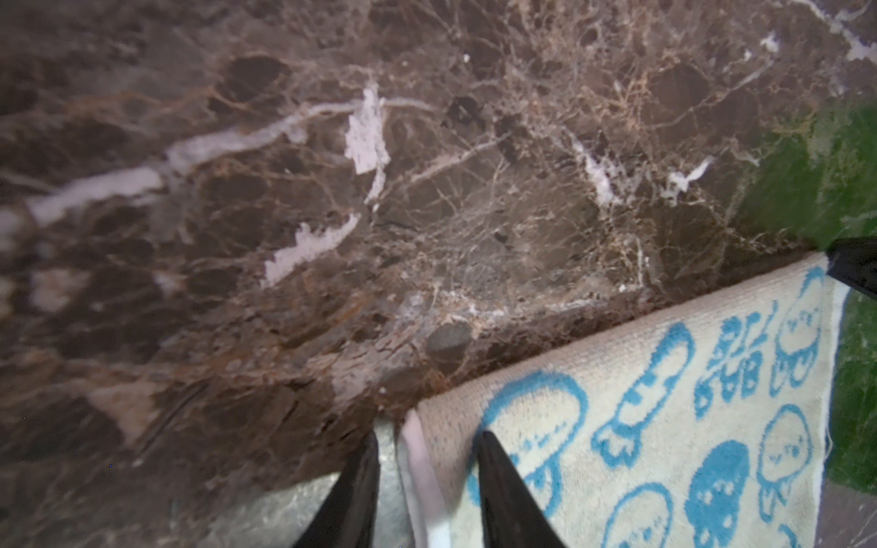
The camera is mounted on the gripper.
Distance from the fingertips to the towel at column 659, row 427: 0.111 m.
